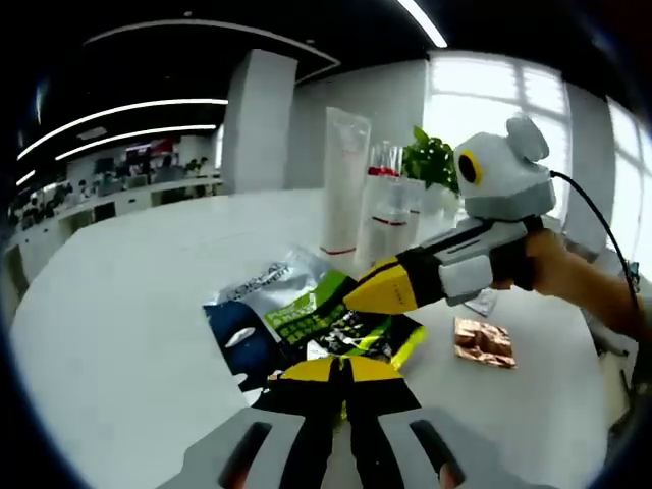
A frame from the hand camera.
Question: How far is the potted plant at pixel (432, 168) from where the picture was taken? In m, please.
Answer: approximately 0.746 m

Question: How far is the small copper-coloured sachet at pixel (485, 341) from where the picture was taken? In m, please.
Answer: approximately 0.154 m

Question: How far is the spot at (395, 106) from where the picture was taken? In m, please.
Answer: approximately 2.029 m

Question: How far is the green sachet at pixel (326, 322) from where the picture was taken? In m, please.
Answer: approximately 0.166 m

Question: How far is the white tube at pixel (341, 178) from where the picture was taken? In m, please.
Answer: approximately 0.211 m

